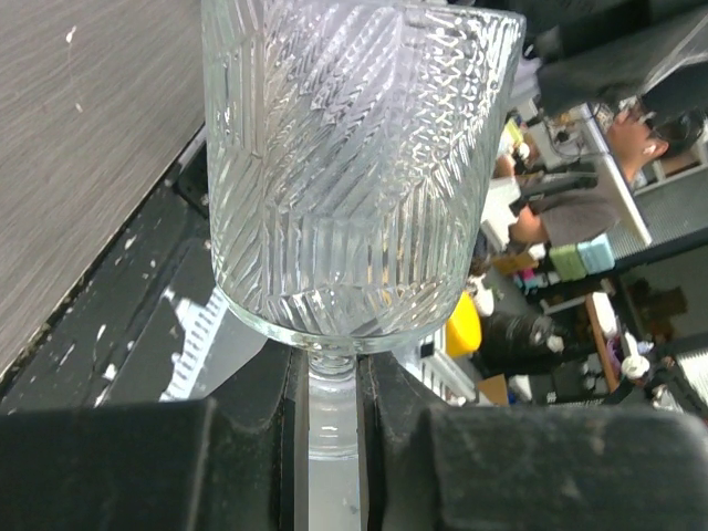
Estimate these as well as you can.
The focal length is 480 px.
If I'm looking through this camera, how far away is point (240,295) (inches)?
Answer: 4 in
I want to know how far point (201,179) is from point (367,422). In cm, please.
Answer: 51 cm
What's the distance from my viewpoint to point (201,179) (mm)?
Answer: 540 mm
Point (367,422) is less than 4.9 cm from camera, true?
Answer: No
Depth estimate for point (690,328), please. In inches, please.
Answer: 151 in
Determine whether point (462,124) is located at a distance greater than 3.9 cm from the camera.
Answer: Yes
